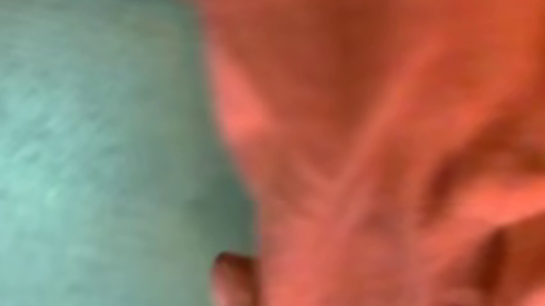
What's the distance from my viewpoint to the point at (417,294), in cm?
13.8 centimetres.
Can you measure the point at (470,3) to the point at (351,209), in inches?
It comes to 1.7 inches.
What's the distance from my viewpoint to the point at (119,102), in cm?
Its depth is about 16.1 centimetres.
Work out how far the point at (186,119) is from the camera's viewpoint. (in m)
The point at (186,119) sits about 0.158 metres away.
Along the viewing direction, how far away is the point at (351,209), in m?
About 0.124 metres.
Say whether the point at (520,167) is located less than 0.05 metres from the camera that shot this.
No.
